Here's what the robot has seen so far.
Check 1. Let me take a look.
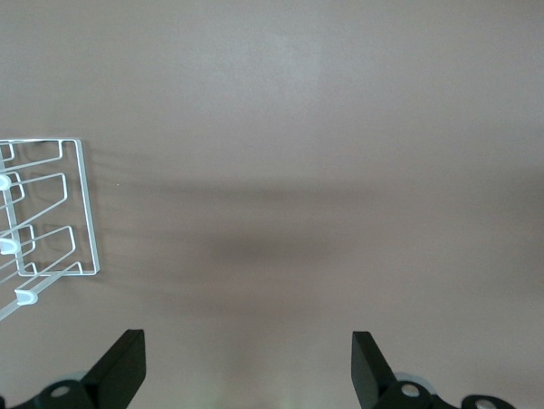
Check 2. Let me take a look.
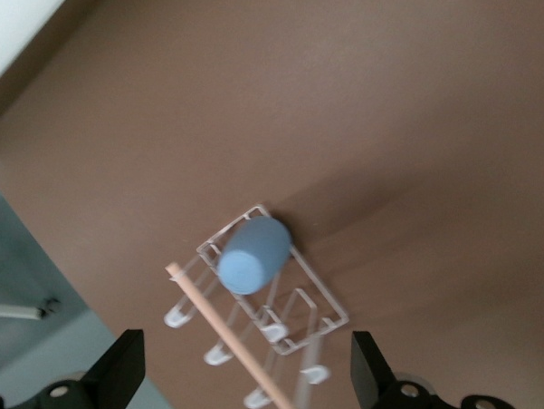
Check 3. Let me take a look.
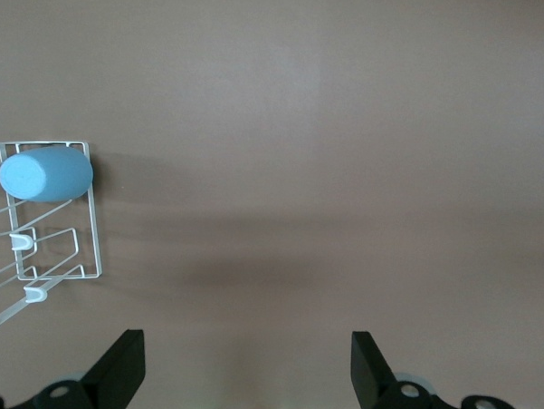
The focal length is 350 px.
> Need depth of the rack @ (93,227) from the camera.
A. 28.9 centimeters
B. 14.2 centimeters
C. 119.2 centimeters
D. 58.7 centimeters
D
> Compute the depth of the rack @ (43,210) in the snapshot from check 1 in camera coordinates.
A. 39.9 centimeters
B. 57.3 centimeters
B
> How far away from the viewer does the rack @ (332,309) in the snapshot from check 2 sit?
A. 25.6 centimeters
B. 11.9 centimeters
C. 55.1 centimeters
C
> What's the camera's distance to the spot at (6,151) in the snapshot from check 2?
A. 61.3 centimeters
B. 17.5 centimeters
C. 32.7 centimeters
A
